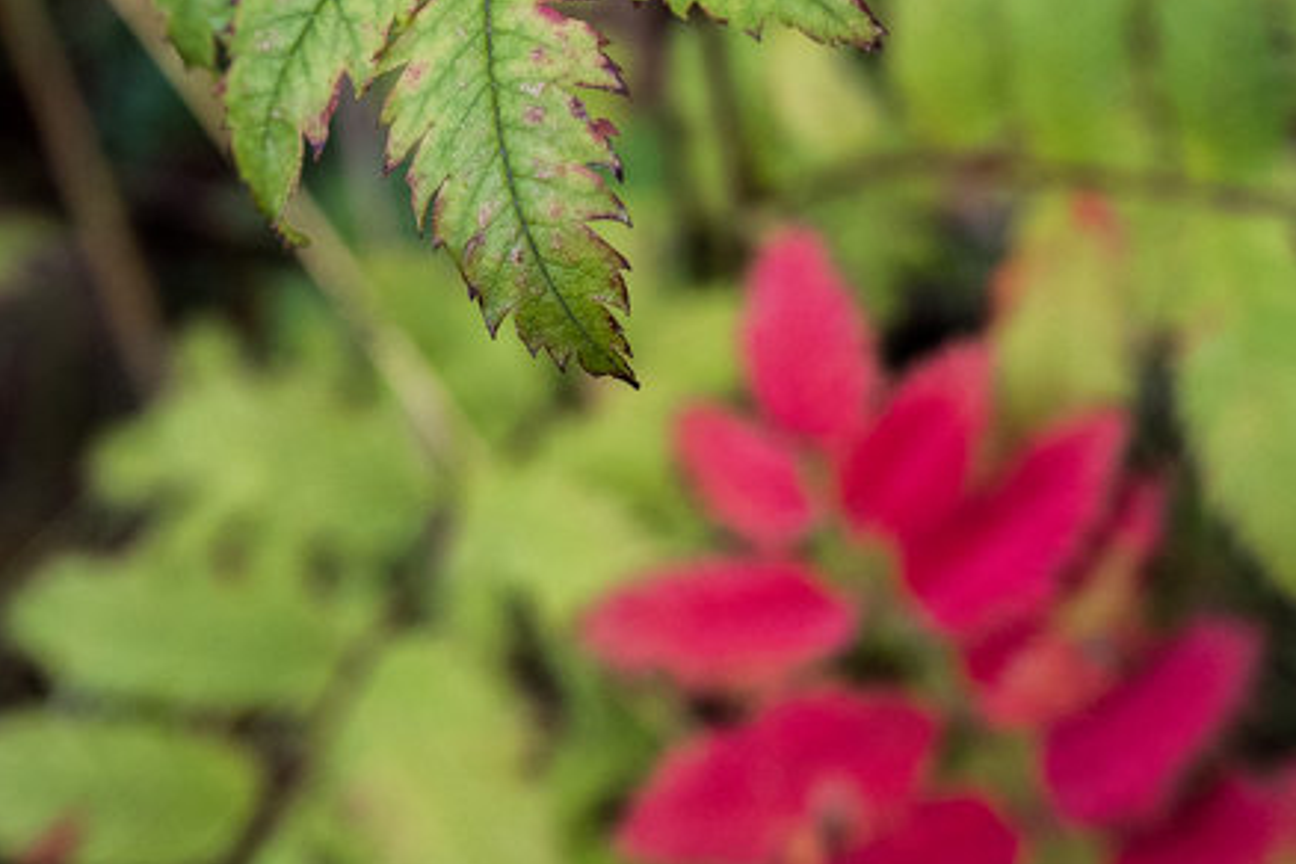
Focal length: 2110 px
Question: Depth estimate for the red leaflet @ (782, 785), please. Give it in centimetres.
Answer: 24.6 cm

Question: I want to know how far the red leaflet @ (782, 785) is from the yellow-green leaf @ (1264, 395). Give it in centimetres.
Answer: 7.2 cm

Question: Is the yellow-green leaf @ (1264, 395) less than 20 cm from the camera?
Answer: no

